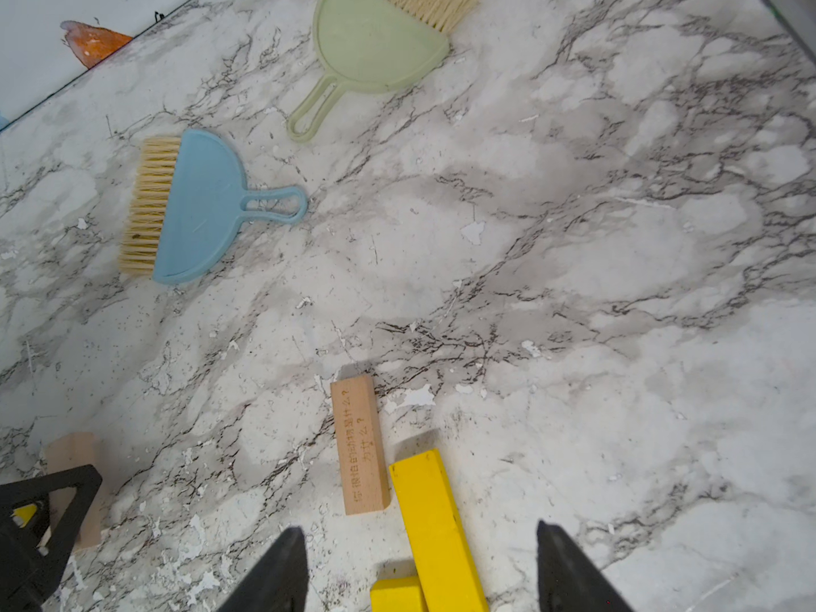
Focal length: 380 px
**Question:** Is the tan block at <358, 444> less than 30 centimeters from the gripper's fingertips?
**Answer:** yep

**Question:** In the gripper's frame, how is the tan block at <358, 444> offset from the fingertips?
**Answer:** left: 3.4 centimeters / down: 7.3 centimeters / forward: 11.8 centimeters

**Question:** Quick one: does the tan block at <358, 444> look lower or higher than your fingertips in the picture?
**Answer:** higher

